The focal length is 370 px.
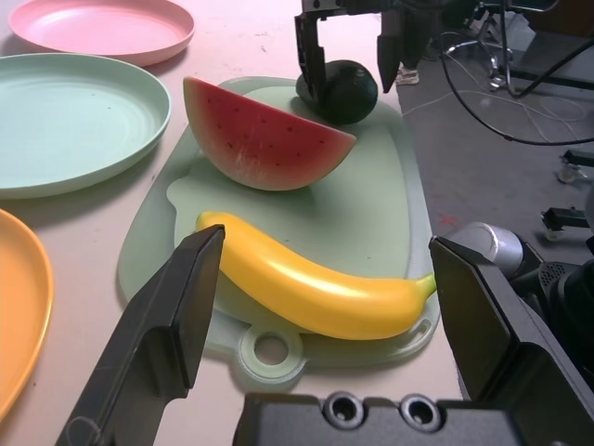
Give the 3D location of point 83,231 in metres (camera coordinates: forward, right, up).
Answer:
(0.247, -0.145, -0.005)

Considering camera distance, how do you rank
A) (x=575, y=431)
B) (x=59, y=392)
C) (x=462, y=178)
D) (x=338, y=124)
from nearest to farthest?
(x=575, y=431) → (x=59, y=392) → (x=338, y=124) → (x=462, y=178)

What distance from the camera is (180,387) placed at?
0.294 feet

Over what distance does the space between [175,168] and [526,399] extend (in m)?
0.278

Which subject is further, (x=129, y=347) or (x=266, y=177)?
(x=266, y=177)

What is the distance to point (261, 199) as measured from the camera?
0.945 ft

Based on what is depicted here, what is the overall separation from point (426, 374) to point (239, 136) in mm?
203

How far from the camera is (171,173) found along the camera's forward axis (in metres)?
0.295

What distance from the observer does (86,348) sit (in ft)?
0.639

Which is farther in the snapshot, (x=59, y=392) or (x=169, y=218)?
(x=169, y=218)

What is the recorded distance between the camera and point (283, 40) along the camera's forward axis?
51.5 cm

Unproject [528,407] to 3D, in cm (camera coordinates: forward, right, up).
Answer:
(7.9, 5.1, -4.0)

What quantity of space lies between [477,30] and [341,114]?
10.815 ft

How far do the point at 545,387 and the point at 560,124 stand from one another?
271.7 cm

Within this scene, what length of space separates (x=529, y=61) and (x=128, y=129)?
328.4cm

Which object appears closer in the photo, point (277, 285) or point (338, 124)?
point (277, 285)

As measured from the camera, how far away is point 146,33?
18.19 inches

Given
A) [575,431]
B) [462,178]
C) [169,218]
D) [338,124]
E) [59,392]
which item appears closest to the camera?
[575,431]

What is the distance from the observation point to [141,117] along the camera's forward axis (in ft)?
1.101

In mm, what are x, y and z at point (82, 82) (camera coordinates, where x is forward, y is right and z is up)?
(358, -212, 141)

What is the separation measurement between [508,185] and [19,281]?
194.4cm

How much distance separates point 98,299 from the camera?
0.706 feet

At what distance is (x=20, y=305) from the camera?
7.81 inches
